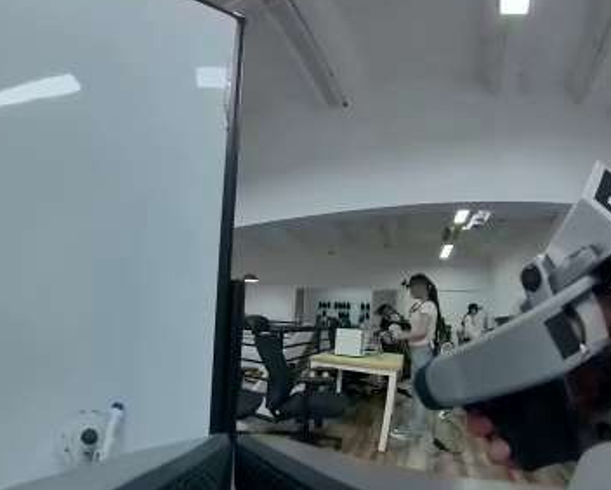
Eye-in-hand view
### How far back from the lens is the spot at pixel <52, 178>, in centimetres?
It's about 22.1 cm away.

### For this image, determine the depth of the spot at pixel <365, 162>. In centimetres, please.
It's 282.7 cm away.

### Give me the direct distance from the spot at pixel <143, 351> to the spot at pixel <158, 443>. In centimetres, please.
~13.2 cm

### From the camera's viewpoint, is the spot at pixel <375, 294> closer in than the spot at pixel <143, 351>? True or false?
False.

